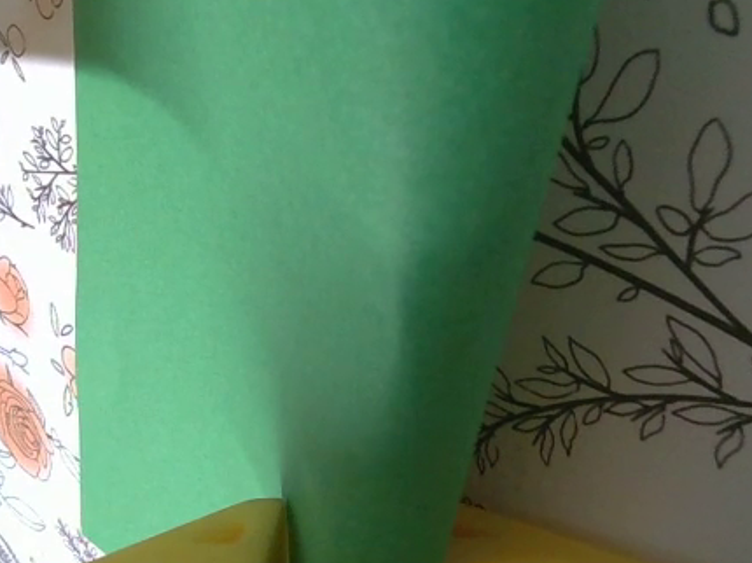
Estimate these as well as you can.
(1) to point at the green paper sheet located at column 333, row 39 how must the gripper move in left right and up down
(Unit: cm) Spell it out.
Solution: Left zero centimetres / up six centimetres
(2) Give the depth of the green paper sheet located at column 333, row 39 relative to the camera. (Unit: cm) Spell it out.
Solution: Seven centimetres
